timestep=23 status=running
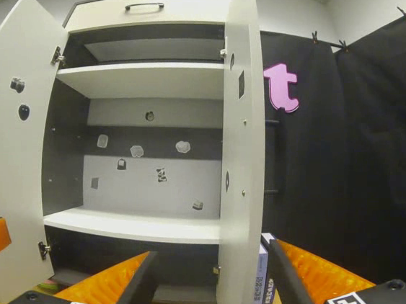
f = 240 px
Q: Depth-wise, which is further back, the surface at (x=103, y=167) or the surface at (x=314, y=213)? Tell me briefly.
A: The surface at (x=314, y=213) is deeper.
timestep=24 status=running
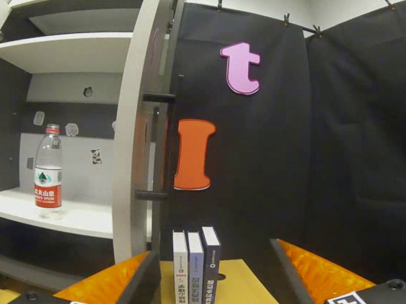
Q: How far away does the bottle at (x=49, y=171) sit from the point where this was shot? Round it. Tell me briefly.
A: Looks like 40 centimetres.
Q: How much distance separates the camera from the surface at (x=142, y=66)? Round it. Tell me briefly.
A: Around 18 centimetres.
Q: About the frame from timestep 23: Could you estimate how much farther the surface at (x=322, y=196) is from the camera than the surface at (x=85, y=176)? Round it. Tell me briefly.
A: Close to 22 centimetres.
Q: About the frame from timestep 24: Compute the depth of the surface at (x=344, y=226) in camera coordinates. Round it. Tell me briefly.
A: 83 centimetres from the camera.
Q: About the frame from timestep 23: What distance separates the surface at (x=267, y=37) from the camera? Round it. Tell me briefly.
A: The depth is 115 centimetres.
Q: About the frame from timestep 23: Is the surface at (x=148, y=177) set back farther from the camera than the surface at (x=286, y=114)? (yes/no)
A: no
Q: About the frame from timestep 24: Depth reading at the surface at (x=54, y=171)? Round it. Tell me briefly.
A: Looks like 41 centimetres.
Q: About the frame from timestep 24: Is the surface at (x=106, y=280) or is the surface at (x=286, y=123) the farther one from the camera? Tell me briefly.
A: The surface at (x=286, y=123).
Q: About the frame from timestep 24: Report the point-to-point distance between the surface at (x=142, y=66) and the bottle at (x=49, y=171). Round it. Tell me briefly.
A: Around 36 centimetres, point to point.
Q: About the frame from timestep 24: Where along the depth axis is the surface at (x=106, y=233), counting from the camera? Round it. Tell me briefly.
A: Maybe 40 centimetres.
